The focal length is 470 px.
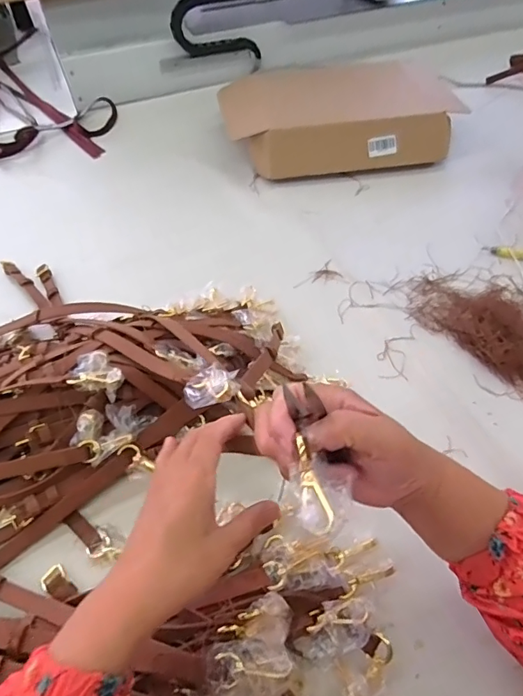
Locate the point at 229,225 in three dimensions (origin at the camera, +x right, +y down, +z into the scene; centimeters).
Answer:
(-5.1, -19.5, 74.4)

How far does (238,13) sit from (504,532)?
1.142 metres

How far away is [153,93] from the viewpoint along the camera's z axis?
3.488 ft

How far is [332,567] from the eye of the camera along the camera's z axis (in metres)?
0.416

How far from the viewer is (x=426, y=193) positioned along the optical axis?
799mm

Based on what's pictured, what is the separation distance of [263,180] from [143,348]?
0.460 meters

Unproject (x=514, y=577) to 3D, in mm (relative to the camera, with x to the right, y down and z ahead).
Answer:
(169, 154, 312)

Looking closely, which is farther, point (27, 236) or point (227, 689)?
point (27, 236)

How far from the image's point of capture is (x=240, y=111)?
85.6cm

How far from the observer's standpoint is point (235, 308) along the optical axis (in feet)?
1.973

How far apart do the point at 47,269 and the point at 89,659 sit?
1.924 feet

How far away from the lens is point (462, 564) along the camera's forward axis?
0.340 meters

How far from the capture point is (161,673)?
338 mm

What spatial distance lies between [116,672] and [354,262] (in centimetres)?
56.1

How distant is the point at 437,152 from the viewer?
0.831 meters

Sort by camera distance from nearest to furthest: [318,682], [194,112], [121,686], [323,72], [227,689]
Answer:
[121,686] → [227,689] → [318,682] → [323,72] → [194,112]

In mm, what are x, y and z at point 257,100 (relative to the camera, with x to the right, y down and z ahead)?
(-8, -453, 854)

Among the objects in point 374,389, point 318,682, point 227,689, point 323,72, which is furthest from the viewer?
point 323,72

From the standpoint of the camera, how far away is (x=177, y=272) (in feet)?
2.268

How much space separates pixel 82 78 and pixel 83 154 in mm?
207

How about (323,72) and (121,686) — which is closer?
(121,686)

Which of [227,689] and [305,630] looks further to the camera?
[305,630]

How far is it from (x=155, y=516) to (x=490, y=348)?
42.0 cm
